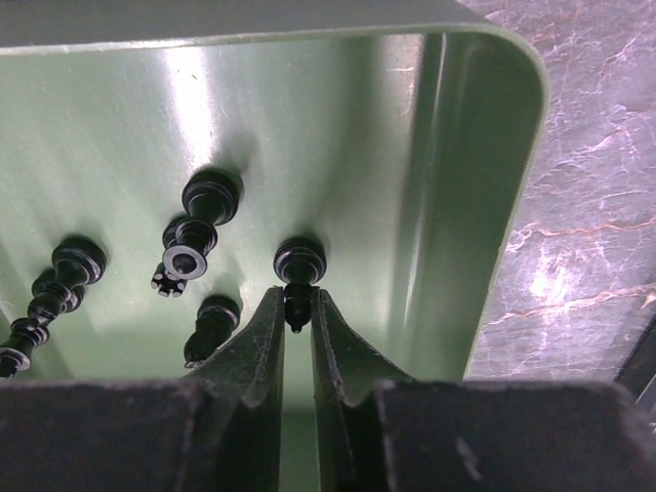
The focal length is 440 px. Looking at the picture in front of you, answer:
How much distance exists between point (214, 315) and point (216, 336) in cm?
1.0

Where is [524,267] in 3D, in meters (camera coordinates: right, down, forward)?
(0.074, 0.008, 0.170)

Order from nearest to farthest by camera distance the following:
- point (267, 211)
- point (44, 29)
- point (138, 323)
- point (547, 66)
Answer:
point (44, 29) → point (547, 66) → point (267, 211) → point (138, 323)

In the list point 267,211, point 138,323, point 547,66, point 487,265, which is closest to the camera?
point 487,265

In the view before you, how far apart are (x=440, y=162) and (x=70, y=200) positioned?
0.127 m

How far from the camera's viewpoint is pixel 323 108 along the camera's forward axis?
0.435ft

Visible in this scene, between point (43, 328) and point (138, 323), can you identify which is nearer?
point (43, 328)

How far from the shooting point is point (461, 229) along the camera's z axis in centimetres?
11.8

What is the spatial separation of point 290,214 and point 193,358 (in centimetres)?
6.3

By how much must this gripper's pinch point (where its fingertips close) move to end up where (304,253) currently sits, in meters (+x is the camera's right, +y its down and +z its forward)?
(0.002, -0.015, 0.008)

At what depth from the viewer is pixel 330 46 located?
122 mm

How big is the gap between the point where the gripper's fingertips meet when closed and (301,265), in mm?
13

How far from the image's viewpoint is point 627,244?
163 mm

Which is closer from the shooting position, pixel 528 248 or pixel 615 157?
pixel 615 157

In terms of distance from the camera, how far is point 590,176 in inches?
5.78

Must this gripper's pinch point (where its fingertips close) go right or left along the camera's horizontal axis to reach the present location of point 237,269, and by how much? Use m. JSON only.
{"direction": "left", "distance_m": 0.025}

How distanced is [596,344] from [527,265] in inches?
2.37

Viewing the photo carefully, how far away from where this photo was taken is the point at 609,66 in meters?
0.126

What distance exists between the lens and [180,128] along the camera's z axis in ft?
0.446

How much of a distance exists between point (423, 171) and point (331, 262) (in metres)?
0.049

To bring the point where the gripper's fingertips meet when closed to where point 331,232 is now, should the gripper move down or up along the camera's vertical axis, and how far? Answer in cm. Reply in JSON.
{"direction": "up", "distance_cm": 2.3}

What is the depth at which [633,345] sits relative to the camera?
195 millimetres

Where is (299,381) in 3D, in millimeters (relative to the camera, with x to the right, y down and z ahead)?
(-14, 65, 209)

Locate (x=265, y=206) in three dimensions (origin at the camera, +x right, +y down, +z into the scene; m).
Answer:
(-0.022, -0.014, 0.153)

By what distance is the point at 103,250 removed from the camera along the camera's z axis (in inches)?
6.51
